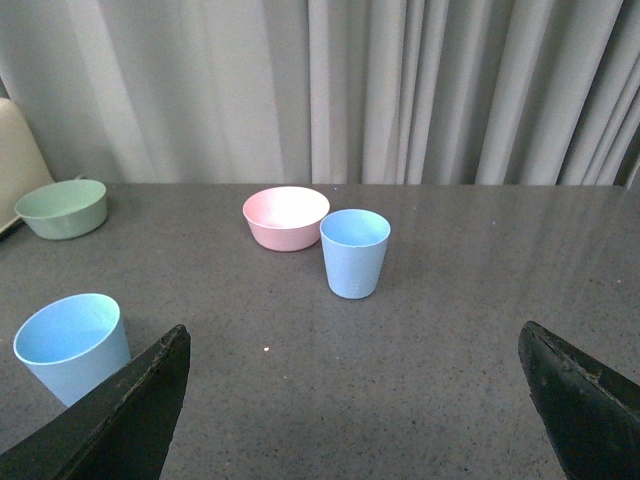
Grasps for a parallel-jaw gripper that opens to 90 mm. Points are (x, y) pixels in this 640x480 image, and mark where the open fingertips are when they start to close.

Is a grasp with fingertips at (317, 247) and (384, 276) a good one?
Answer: Yes

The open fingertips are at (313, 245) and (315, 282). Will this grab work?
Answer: No

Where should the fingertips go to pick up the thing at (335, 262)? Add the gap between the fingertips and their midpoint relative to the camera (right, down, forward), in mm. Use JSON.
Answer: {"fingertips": [[310, 260], [391, 270]], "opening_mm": 89, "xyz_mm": [33, 22, 433]}

